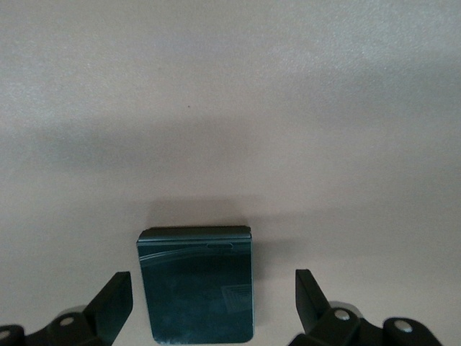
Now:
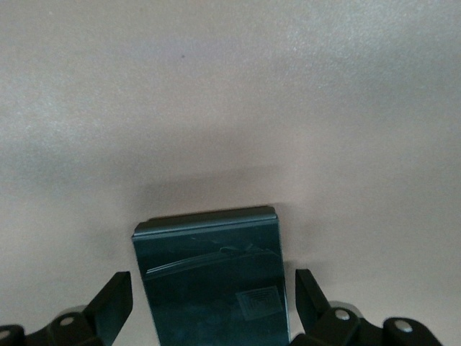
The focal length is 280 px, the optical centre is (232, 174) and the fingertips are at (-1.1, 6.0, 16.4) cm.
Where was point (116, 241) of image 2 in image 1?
[121, 242]
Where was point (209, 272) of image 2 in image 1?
[197, 273]
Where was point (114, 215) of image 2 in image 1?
[122, 222]
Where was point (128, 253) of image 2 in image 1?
[131, 253]
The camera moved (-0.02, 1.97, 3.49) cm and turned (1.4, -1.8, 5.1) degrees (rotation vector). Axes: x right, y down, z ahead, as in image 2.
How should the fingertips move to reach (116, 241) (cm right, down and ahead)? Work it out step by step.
Same point in image 1: (121, 242)
Lens distortion: small
With the camera's turn undone = (121, 242) rotated by (-1.4, 1.8, -5.1) degrees = (137, 258)
Shift in x = 137 − 116 = 21 px
Pixels from centre = 137 − 232 = -95 px
Depth = (focal length × move right − pixels from centre × move ahead) ÷ shift = (280 × (-0.02) − (-95) × 3.49) ÷ 21 = (-5.6 − (-331.55)) ÷ 21 = 325.95 ÷ 21 = 15.5 cm
Right of the camera = (x − centre x) × depth ÷ focal length = (116 − 232) × 15.5 ÷ 280 = -6.4 cm
Down from the camera = (y − centre y) × depth ÷ focal length = (241 − 174) × 15.5 ÷ 280 = 3.7 cm
From the fingertips = (right, down, depth) − fingertips = (-6.4, 3.7, 15.5) − (-1.1, 6.0, 16.4) = (-5.3, -2.3, -0.9) cm
Between the fingers? no
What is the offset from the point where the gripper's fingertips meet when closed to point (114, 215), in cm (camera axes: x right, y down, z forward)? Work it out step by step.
Same point in image 1: (122, 222)
Lens distortion: small
With the camera's turn undone = (122, 222) rotated by (-1.4, 1.8, -5.1) degrees = (136, 238)
Shift in y = 238 − 215 = 23 px
Pixels from centre = 238 − 174 = 64 px
Depth = (focal length × move down − pixels from centre × move ahead) ÷ shift = (280 × 1.97 − 64 × 3.49) ÷ 23 = (551.6 − 223.36) ÷ 23 = 328.24 ÷ 23 = 14.3 cm
Right of the camera = (x − centre x) × depth ÷ focal length = (114 − 232) × 14.3 ÷ 280 = -6.0 cm
Down from the camera = (y − centre y) × depth ÷ focal length = (215 − 174) × 14.3 ÷ 280 = 2.1 cm
From the fingertips = (right, down, depth) − fingertips = (-6.0, 2.1, 14.3) − (-1.1, 6.0, 16.4) = (-4.9, -3.9, -2.1) cm
Between the fingers? no
